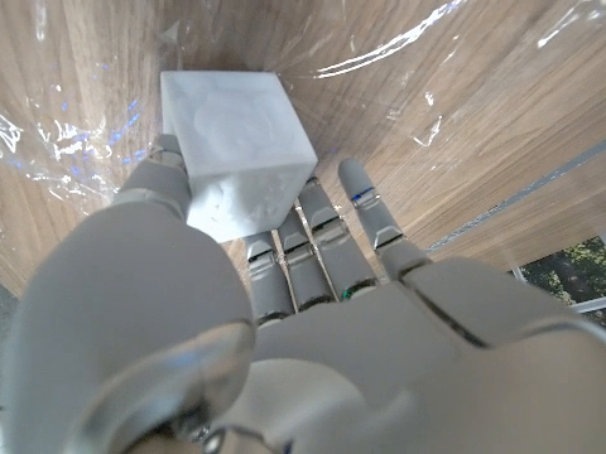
> Guess how far the spot at (529,18) is from the lens.
Looking through the camera, the spot at (529,18) is about 14.3 cm away.
> Guess how far the spot at (471,177) is from the lens.
Looking through the camera, the spot at (471,177) is about 25.0 cm away.
> Guess how far the spot at (121,119) is from the lens.
Looking through the camera, the spot at (121,119) is about 13.9 cm away.
